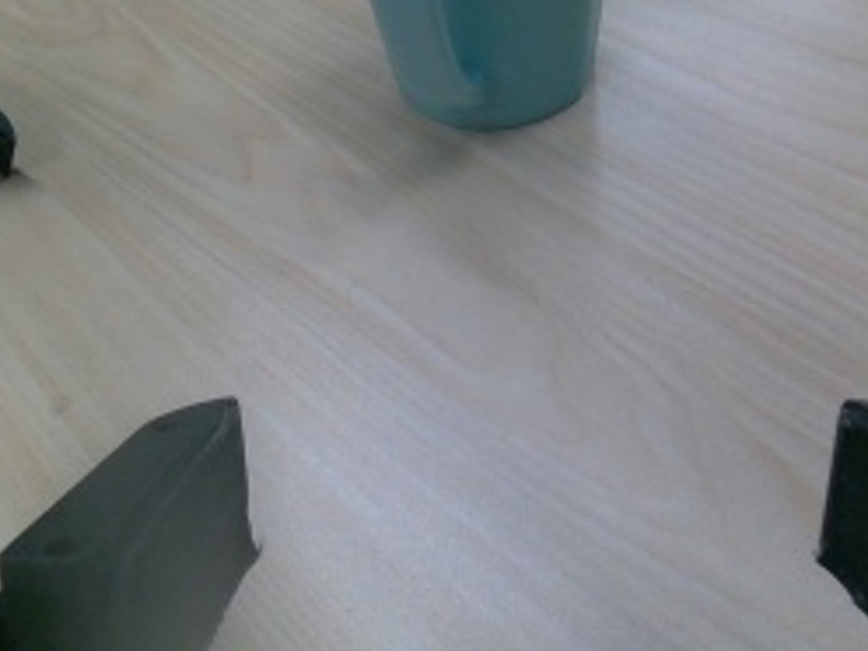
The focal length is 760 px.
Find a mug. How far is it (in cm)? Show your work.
Pixel: (488, 33)
Opposite edges: (386, 50), (593, 50)
Size in the image = 593 - 386 = 207 px
Real size ~ 6.5 cm
Distance = focal length * real size / size in the image = 760 * 6.5 / 207 = 23.9 cm
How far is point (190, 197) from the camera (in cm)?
24.9
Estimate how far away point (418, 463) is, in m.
0.180
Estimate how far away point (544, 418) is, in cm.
18.4
